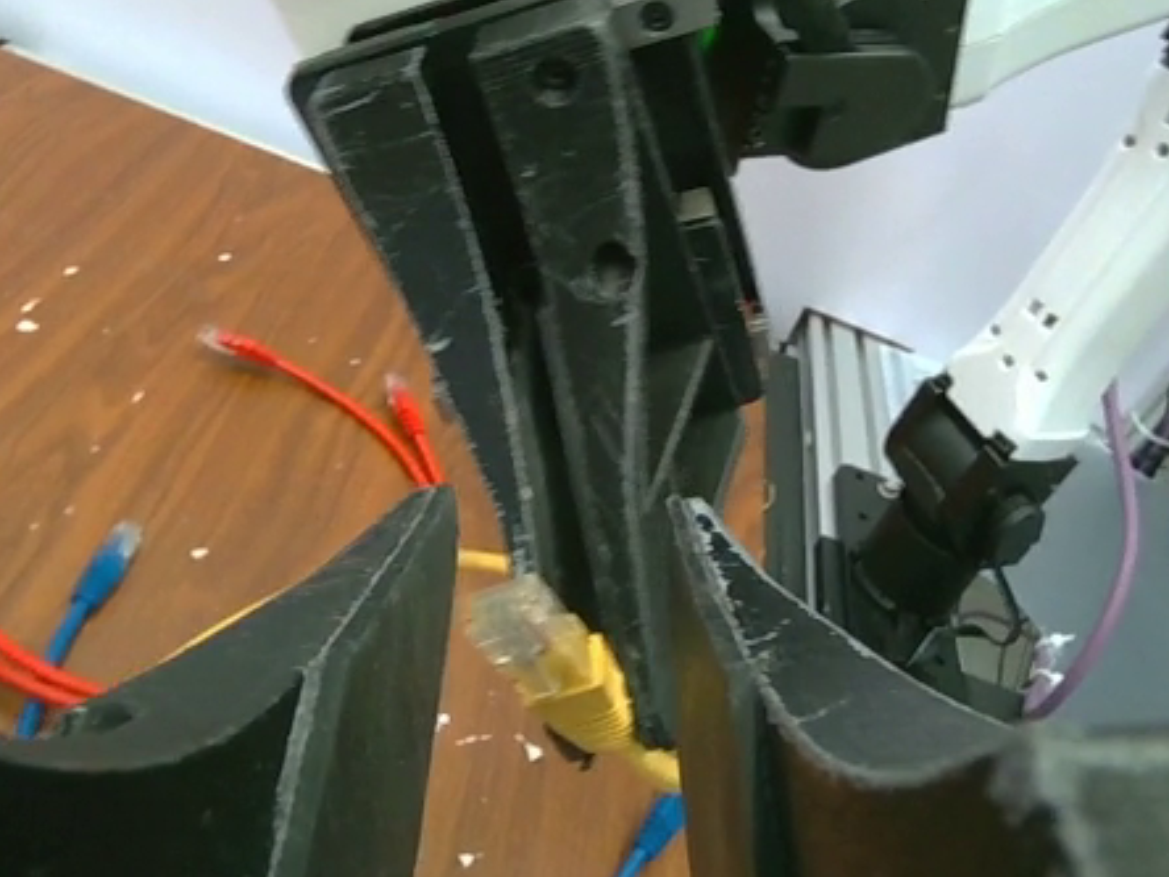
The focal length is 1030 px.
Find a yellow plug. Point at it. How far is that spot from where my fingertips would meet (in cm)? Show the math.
Where the fingertips would meet: at (557, 512), depth ≈ 14.8 cm
Yellow plug: at (564, 670), depth ≈ 15.3 cm
Forward = object depth - fingertip depth = 15.3 - 14.8 = 0.5 cm
Right of the fingertips ≈ 0.1 cm
Down from the fingertips ≈ 2.4 cm
Total distance = √(forward² + right² + down²) = √(0.5² + 0.1² + 2.4²) = 2.5 cm
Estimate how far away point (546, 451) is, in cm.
18.0
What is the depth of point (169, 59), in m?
0.820
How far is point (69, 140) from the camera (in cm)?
69.7
